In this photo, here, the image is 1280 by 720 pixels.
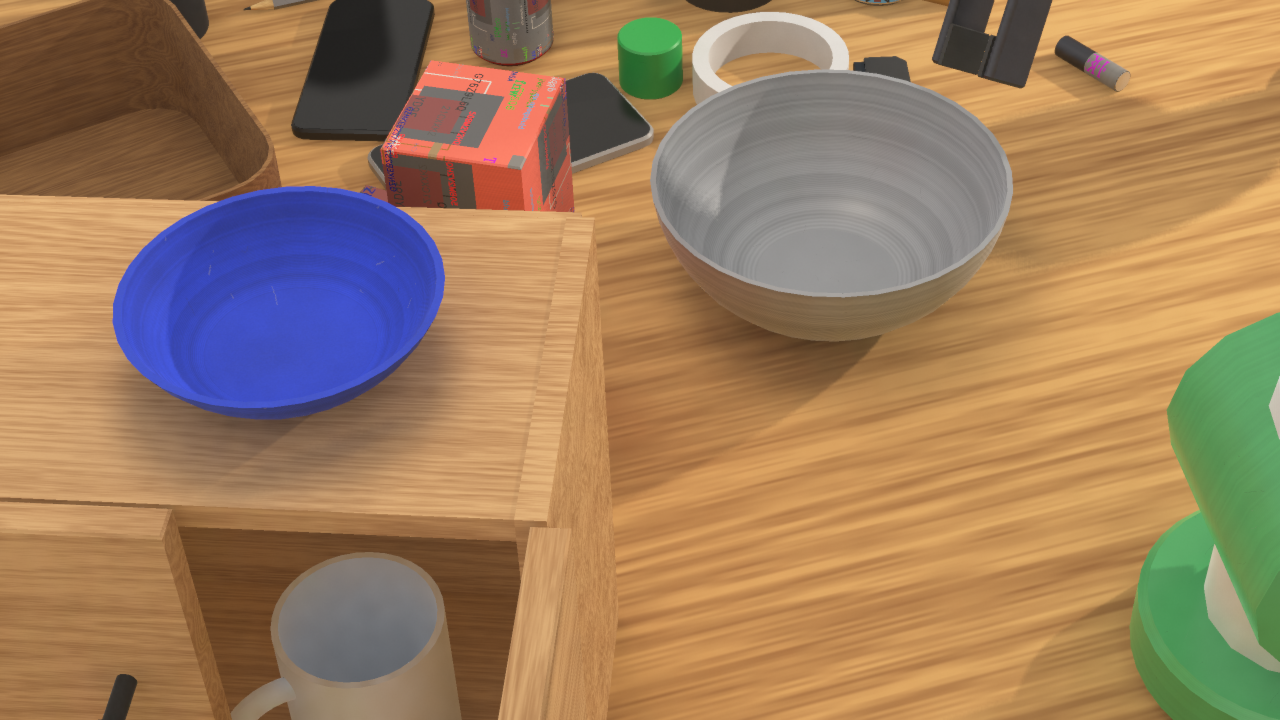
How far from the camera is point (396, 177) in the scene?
3.053ft

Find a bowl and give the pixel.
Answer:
[830,201]

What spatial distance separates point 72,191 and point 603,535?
49.0 cm

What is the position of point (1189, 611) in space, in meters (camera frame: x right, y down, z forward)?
(0.246, 0.113, 0.916)

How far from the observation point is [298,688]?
82.9 centimetres

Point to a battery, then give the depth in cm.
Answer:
[1092,63], 125.4 cm

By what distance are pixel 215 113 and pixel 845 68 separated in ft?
1.235

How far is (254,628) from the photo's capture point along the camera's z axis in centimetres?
95.6

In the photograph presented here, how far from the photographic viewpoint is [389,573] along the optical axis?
34.23 inches

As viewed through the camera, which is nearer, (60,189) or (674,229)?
(674,229)

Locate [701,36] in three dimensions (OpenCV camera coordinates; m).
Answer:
(0.038, -0.200, 1.266)

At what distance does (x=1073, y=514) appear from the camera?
1006mm

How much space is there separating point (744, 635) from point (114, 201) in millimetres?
352

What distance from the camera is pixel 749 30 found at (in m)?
1.279

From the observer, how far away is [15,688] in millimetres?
755

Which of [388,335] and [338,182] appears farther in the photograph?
[338,182]

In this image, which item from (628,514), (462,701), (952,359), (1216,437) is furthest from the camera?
(952,359)

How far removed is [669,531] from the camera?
1006mm

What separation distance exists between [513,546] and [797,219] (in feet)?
1.034
